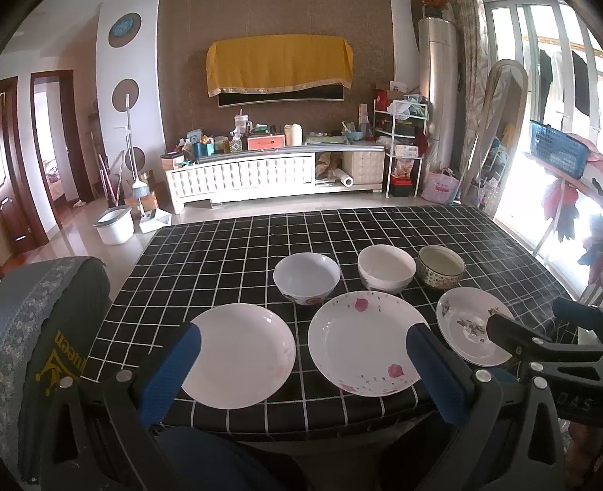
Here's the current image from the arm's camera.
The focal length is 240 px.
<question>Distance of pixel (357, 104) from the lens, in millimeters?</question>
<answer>1871 mm</answer>
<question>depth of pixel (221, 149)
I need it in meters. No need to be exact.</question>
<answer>1.68 m</answer>
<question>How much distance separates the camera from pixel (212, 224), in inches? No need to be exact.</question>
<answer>27 in</answer>
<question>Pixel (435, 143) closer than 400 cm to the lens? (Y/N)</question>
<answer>Y</answer>
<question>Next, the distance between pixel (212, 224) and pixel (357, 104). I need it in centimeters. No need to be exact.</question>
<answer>185 cm</answer>
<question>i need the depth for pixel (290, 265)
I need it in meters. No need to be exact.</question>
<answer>0.45 m</answer>
